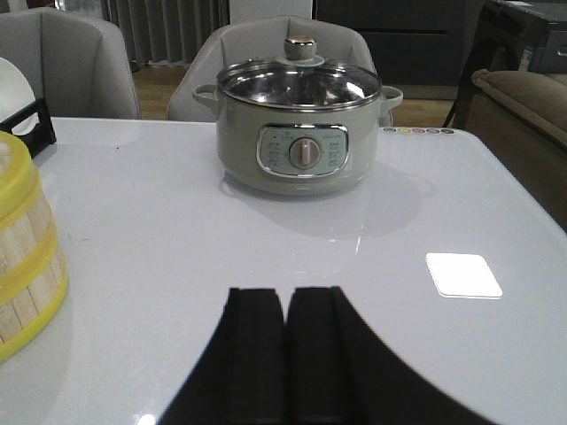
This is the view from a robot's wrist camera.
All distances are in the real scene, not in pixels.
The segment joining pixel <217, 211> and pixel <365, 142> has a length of 8.8 inches.
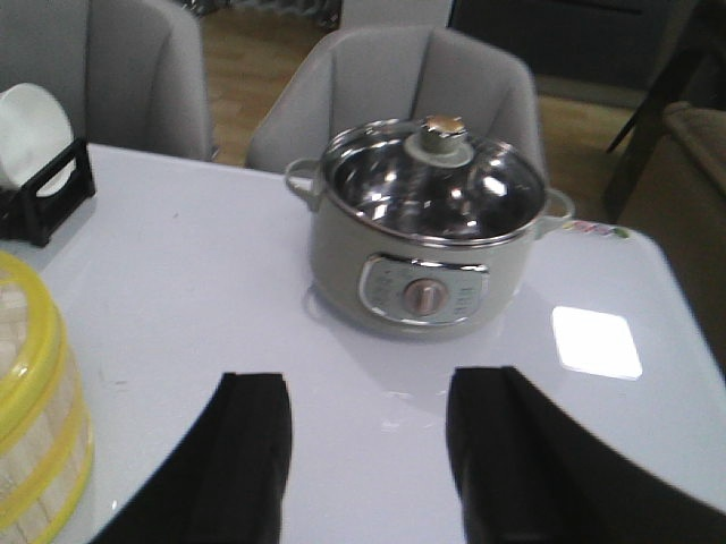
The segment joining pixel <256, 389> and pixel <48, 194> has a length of 25.3 inches.
